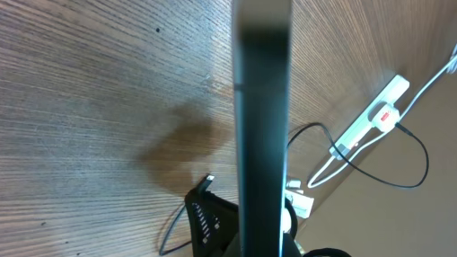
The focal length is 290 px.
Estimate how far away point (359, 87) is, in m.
0.47
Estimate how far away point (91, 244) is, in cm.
27.9
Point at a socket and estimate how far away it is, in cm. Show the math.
Pixel: (395, 89)
Endpoints: (339, 150), (404, 78)
Size in the image = √((404 - 339)² + (150 - 78)²) = 97 px
Physical size ≈ 18.8 cm
Depth = focal length × physical size / size in the image = 290 × 18.8 / 97 = 56.2 cm
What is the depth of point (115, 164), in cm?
22.8
